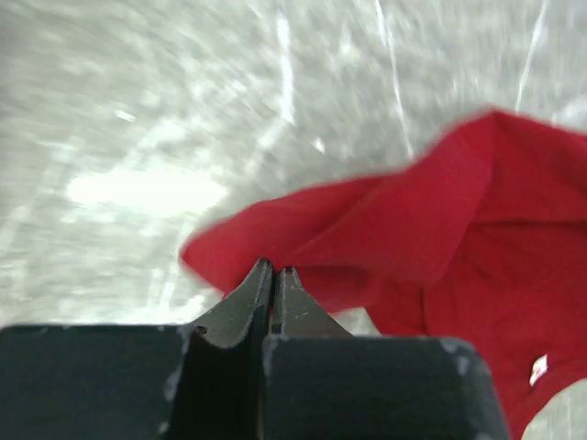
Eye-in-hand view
- the spot at (522, 370) camera distance: 0.360m
- distance camera to the spot at (467, 300): 0.349m
- the spot at (549, 280) distance from the spot at (444, 80): 0.225m
- the spot at (310, 46) → the spot at (522, 370) length: 0.386m
- lens-to-spot at (547, 25) distance: 0.381m
- range to the spot at (310, 46): 0.341m
